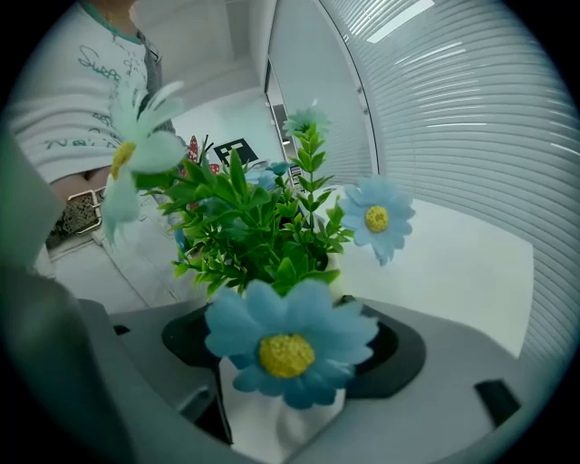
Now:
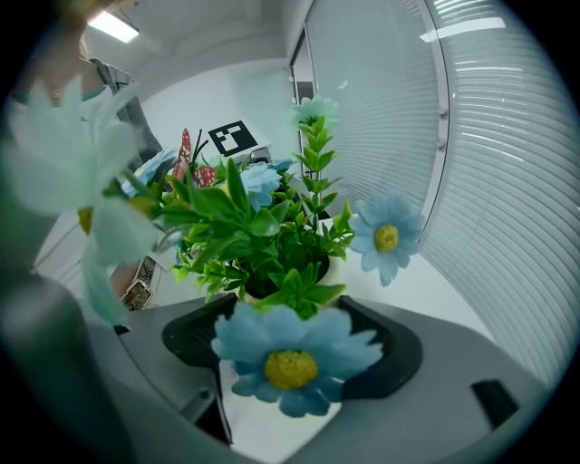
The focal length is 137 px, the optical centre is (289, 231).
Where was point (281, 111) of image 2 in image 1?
[264, 134]
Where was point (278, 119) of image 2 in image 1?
[262, 140]
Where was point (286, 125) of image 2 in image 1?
[270, 144]
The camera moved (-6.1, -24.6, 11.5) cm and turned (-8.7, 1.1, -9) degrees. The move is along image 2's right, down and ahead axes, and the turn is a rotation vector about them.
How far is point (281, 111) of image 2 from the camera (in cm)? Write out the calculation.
Same point in image 1: (264, 134)
Lens distortion: too large to triangulate
Estimated depth: about 162.7 cm
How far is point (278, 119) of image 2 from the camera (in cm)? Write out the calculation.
Same point in image 1: (262, 140)
Lens distortion: too large to triangulate
Estimated depth: about 168.2 cm
